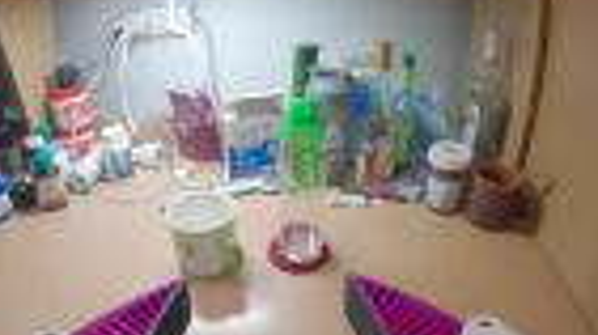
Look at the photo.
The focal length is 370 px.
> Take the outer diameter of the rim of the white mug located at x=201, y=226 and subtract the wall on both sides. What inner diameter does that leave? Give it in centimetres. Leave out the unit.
9
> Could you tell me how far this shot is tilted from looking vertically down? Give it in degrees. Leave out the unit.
61
